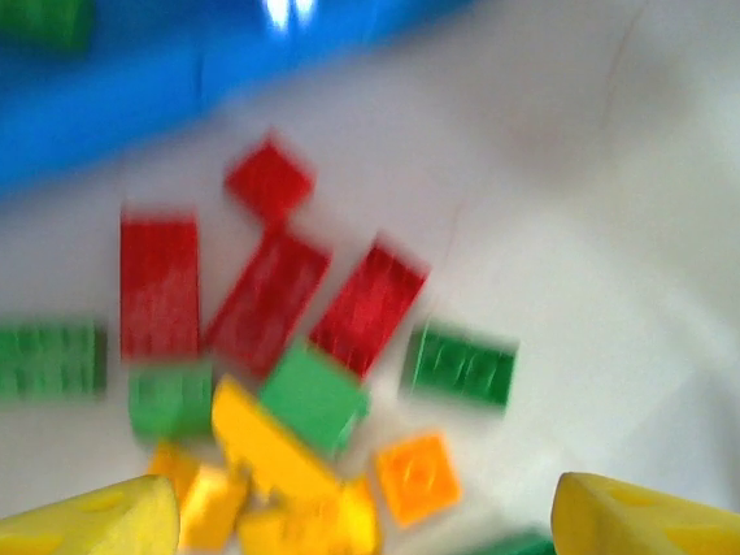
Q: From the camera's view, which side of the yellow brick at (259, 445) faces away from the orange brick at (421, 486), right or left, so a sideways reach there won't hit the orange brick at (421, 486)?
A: left
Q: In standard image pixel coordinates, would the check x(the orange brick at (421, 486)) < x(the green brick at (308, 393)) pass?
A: no
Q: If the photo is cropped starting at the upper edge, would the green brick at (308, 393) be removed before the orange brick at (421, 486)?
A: yes
